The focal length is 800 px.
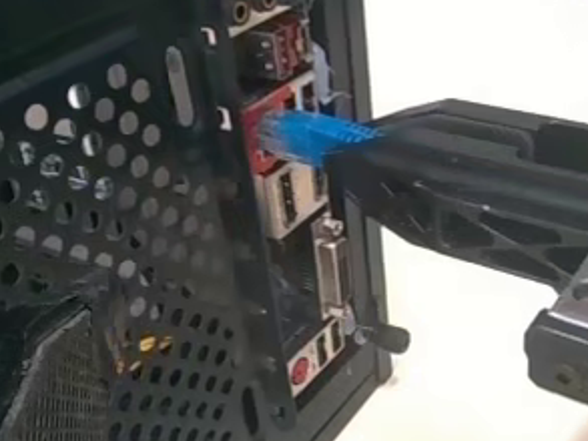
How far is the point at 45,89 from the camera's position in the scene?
0.14 m

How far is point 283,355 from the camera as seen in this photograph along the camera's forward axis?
0.750 feet

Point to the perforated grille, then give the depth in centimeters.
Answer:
(19, 271), 15.0 centimeters

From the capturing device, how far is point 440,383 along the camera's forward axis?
299 mm

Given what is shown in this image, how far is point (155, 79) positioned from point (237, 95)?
0.03m

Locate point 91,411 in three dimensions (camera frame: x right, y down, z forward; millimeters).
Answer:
(-24, 22, 92)

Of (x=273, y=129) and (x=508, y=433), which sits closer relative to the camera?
(x=273, y=129)

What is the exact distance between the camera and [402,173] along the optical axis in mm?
168

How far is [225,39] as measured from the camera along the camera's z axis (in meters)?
0.18

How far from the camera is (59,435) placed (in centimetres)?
7.8

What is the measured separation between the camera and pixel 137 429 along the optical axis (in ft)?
0.62

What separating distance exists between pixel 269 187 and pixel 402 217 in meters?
0.05

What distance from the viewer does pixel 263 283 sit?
0.702ft

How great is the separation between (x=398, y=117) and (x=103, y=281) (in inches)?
3.11

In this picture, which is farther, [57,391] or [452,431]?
[452,431]

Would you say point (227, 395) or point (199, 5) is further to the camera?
point (227, 395)

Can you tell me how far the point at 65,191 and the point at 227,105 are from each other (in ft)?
0.16

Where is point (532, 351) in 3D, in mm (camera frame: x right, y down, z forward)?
(34, 19, 111)
